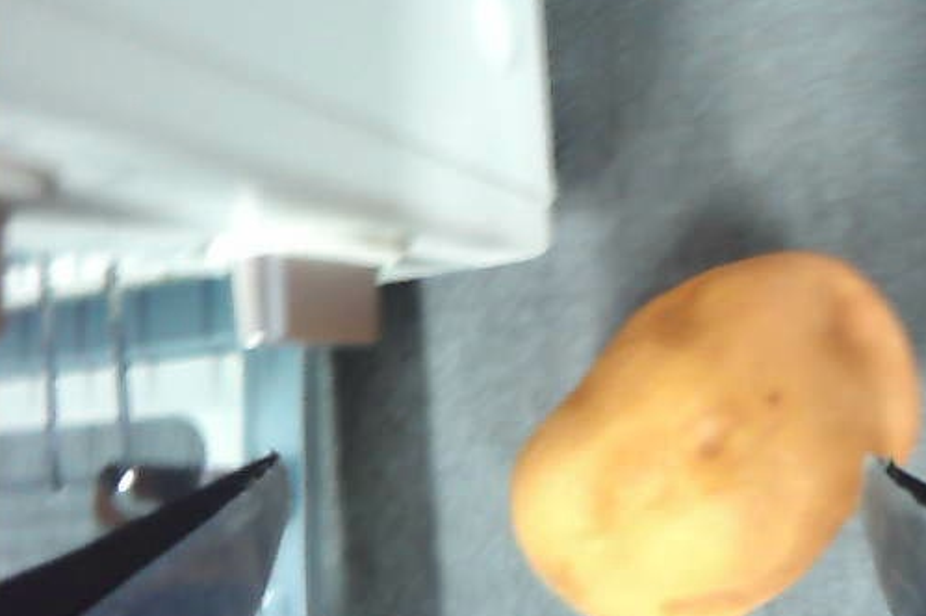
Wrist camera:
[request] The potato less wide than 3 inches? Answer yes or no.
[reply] yes
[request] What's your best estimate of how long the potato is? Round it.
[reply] 4 inches
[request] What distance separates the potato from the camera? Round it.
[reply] 6 inches
